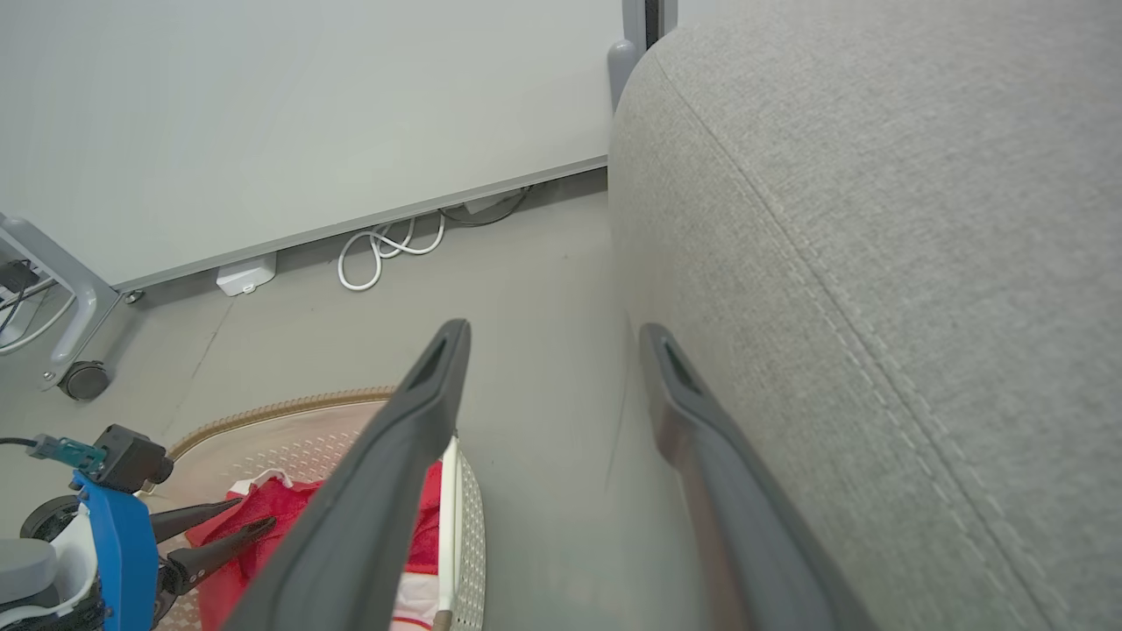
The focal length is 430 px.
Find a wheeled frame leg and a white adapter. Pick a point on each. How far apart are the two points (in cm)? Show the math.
Wheeled frame leg: at (83, 378), depth: about 64.7 cm
White adapter: at (244, 273), depth: about 76.1 cm
Difference in the image plane: about 26.3 cm
Depth difference = 76.1 - 64.7 = 11.4 cm
Distance = sqrt(difference in the image plane^2 + depth difference^2) = sqrt(26.3^2 + 11.4^2) = 28.7 cm
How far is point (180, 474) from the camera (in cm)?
36.9
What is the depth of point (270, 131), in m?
0.590
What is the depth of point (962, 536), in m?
0.097
